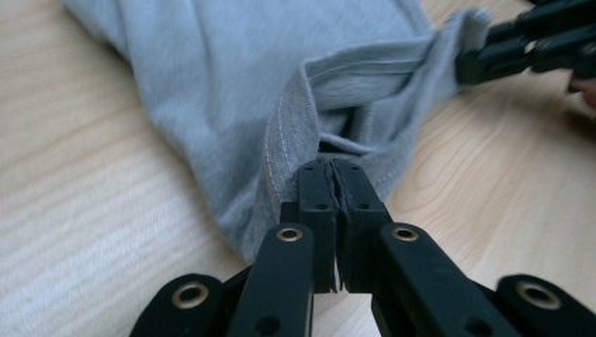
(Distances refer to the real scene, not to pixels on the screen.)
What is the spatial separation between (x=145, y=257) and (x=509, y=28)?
0.827ft

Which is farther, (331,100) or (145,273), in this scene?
(331,100)

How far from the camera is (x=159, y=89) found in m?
0.140

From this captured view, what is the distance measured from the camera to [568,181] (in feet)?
0.684

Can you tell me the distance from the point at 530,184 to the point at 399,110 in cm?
10.4

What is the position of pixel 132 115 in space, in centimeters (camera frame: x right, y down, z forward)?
(-8.1, -2.6, 14.9)

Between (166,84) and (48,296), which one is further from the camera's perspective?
(166,84)

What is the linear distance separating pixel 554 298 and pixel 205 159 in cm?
11.0

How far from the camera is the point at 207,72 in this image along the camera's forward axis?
15.4 centimetres

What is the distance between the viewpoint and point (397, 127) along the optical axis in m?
0.174

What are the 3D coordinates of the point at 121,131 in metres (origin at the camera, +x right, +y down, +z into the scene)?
(-0.083, -0.018, 0.143)

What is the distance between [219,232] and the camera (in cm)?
11.8

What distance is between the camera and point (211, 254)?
0.397 ft

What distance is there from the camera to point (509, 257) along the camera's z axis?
16.1 centimetres

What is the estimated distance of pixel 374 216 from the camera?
77 mm

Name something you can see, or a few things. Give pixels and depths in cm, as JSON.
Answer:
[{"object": "cloth", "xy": [232, 84], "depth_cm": 15.5}]

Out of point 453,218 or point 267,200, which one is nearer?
point 267,200

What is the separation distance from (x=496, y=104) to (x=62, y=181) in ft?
0.933
